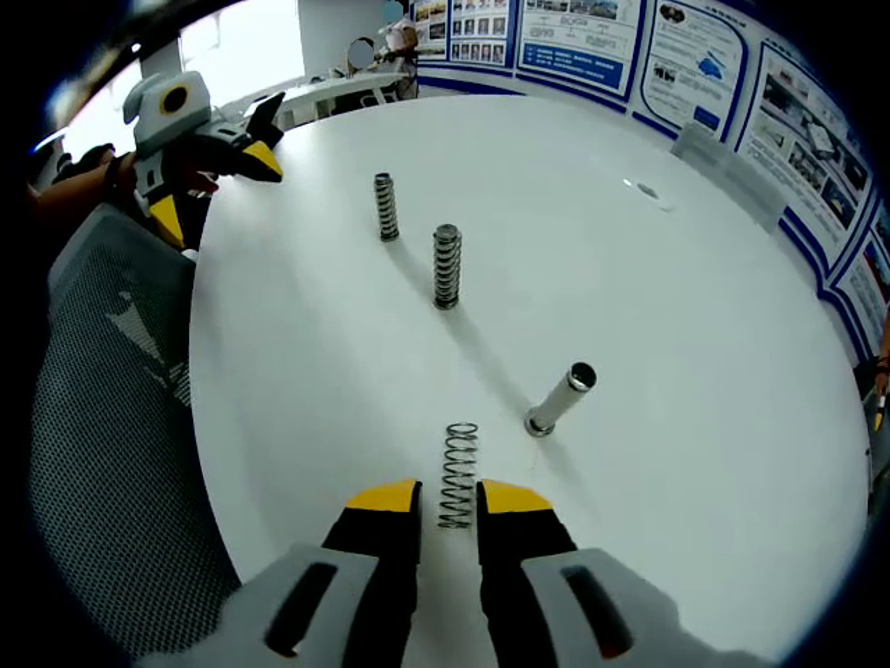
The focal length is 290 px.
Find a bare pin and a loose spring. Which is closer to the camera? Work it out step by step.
Bare pin: pixel (561, 397), depth ≈ 10.7 cm
Loose spring: pixel (458, 478), depth ≈ 13.1 cm
Depths: 10.7 < 13.1
Closer: bare pin
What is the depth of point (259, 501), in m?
0.116
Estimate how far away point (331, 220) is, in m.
0.247
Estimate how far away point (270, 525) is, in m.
0.110
